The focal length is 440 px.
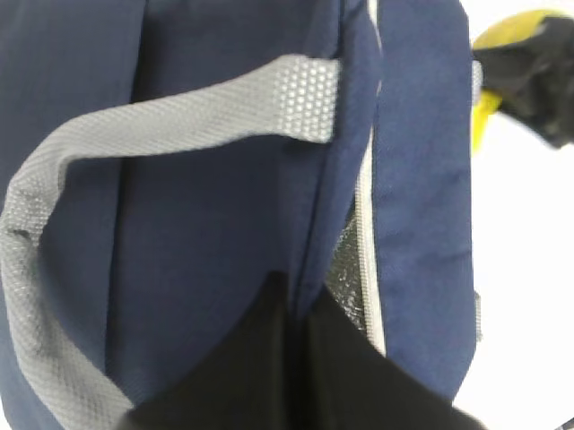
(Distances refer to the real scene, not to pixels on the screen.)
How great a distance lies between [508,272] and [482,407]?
0.14m

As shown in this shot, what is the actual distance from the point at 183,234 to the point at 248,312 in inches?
1.90

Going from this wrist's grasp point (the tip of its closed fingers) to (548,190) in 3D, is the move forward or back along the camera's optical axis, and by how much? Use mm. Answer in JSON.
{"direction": "forward", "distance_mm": 357}

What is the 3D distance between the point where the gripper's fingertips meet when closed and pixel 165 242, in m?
0.05

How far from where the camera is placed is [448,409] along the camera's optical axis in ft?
0.20

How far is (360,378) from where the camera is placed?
0.07m

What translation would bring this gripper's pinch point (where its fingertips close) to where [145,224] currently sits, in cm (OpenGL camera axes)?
(-4.6, 2.4, -1.7)

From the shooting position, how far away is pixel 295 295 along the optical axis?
102 mm

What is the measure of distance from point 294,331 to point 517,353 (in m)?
0.46

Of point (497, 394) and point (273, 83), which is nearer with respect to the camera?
point (273, 83)

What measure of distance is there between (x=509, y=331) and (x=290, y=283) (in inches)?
17.34

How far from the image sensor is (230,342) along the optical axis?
81 millimetres

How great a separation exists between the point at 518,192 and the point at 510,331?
0.473ft

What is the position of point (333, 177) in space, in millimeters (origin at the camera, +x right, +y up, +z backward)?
(11, 5, -101)

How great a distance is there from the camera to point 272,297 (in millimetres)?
100

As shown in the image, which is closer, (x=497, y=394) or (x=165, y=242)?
(x=165, y=242)

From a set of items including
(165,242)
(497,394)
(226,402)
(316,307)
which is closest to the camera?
(226,402)

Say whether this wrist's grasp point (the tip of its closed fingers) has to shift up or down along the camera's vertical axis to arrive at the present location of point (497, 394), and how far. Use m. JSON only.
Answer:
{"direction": "down", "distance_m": 0.168}

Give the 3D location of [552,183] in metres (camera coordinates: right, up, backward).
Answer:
(0.285, 0.018, -0.479)

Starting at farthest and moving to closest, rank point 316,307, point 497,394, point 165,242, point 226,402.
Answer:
1. point 497,394
2. point 165,242
3. point 316,307
4. point 226,402

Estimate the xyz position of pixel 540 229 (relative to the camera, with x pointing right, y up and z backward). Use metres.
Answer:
(0.270, -0.032, -0.475)

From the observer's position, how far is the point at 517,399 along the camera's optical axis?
47.4cm

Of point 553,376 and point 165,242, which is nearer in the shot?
point 165,242

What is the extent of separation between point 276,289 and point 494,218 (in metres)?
0.40

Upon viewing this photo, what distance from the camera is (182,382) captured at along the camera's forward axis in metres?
0.07

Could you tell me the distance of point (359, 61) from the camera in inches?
3.88

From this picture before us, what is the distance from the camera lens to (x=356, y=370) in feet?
0.24
